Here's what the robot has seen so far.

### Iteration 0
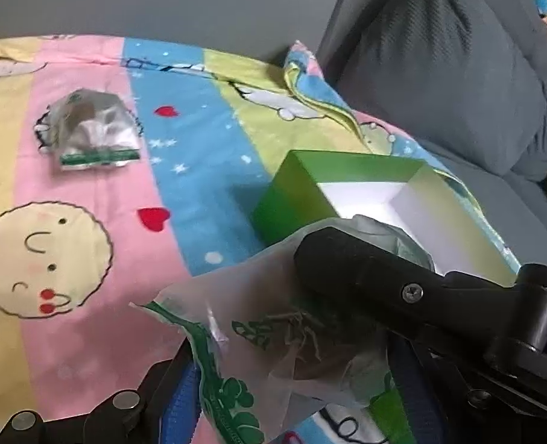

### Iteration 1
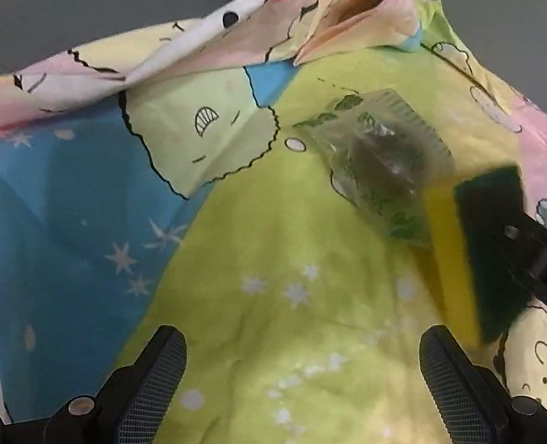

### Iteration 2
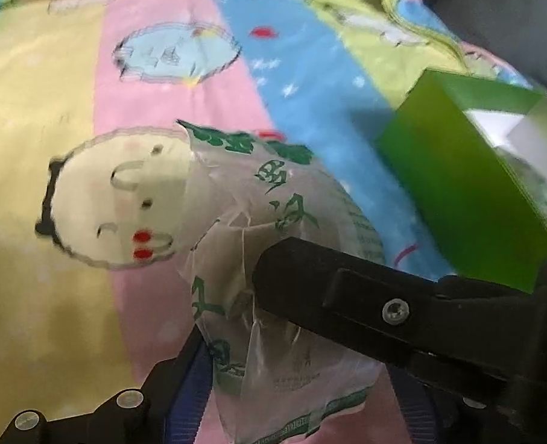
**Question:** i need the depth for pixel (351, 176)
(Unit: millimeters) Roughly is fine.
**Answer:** From the lens, pixel (351, 176) is about 237 millimetres away.

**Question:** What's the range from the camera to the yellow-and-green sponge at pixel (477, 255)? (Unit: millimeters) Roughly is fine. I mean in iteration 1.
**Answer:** The yellow-and-green sponge at pixel (477, 255) sits 167 millimetres from the camera.

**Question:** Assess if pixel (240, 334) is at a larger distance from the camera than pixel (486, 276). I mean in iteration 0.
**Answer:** No.

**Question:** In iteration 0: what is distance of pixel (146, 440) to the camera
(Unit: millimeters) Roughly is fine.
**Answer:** The distance from the camera to pixel (146, 440) is 67 millimetres.

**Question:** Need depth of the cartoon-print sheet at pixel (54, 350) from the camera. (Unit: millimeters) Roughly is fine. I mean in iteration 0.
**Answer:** In camera coordinates, the cartoon-print sheet at pixel (54, 350) has a depth of 175 millimetres.

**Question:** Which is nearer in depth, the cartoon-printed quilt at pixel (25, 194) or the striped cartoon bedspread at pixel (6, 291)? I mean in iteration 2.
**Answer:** Between the cartoon-printed quilt at pixel (25, 194) and the striped cartoon bedspread at pixel (6, 291), the one that comes first in depth is the striped cartoon bedspread.

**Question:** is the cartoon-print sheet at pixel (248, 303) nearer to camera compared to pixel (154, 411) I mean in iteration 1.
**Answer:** No.

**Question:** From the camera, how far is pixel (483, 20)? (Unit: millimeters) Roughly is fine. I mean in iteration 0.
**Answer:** In camera coordinates, pixel (483, 20) has a depth of 518 millimetres.

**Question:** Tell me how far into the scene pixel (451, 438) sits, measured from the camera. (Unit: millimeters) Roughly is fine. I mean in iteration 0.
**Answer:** The camera sees pixel (451, 438) at a depth of 62 millimetres.

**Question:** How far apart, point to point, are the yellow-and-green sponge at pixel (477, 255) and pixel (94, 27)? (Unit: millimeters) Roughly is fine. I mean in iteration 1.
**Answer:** The vector from the yellow-and-green sponge at pixel (477, 255) to pixel (94, 27) has a length of 295 millimetres.

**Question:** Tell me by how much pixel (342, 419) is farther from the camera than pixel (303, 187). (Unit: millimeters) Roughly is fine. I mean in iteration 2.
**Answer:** The front-to-back separation from pixel (303, 187) back to pixel (342, 419) is 43 millimetres.

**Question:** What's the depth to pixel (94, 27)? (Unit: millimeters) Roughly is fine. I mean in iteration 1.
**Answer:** The camera is separated from pixel (94, 27) by 228 millimetres.

